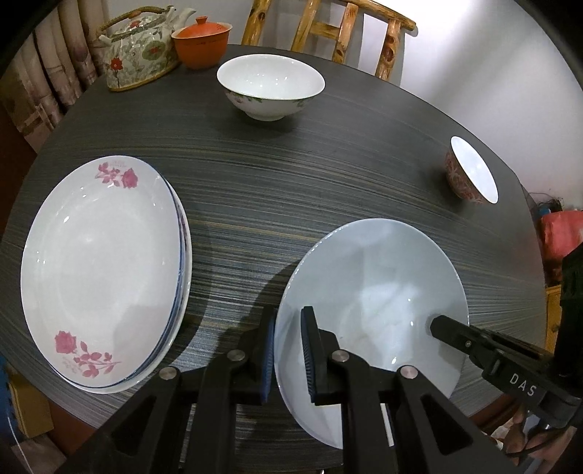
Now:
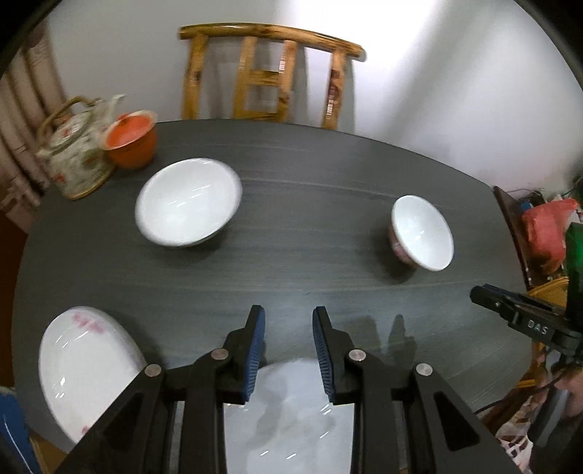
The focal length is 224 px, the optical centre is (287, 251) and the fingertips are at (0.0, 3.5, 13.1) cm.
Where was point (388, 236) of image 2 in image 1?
[443, 167]
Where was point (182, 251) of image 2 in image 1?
[249, 126]
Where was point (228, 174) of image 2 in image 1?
[311, 69]
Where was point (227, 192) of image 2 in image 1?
[310, 80]
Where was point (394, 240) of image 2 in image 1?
[451, 168]
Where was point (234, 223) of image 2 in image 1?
[304, 116]
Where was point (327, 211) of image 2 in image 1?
[388, 132]
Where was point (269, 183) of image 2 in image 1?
[335, 98]
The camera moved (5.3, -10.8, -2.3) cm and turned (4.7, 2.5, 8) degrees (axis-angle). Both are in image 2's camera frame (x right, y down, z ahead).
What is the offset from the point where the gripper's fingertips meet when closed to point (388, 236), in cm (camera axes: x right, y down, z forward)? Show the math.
Same point in image 1: (443, 167)
Lens distortion: too large to triangulate
Estimated depth: about 30.6 cm
Right of the camera: about 14.9 cm
Down from the camera: about -2.2 cm
From the fingertips = (right, down, depth) - fingertips = (14.9, -2.2, 30.6) - (0.0, 3.5, 13.1) = (14.9, -5.7, 17.5) cm
Would closing now pinch that exact spot? no
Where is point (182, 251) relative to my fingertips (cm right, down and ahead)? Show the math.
Same point in image 1: (249, 126)
Lens distortion: too large to triangulate
Estimated depth: about 24.2 cm
Right of the camera: about -12.3 cm
Down from the camera: about 0.0 cm
From the fingertips = (right, down, depth) - fingertips = (-12.3, 0.0, 24.2) - (0.0, 3.5, 13.1) = (-12.3, -3.5, 11.1) cm
Would closing now pinch that exact spot? no
